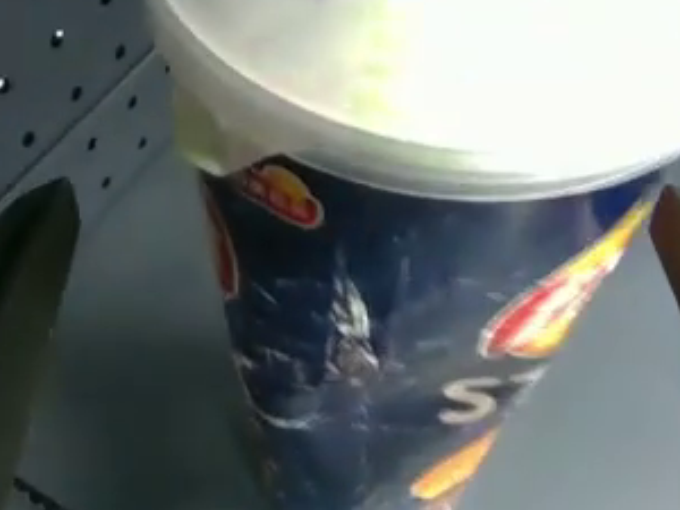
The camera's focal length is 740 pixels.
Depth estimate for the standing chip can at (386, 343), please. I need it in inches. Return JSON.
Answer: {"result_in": 4.1}
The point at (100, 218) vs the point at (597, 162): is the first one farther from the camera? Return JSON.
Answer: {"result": true}
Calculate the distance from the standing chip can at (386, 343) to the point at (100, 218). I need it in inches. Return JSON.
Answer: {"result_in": 9.0}
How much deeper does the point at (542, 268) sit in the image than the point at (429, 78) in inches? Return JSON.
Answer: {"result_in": 0.8}
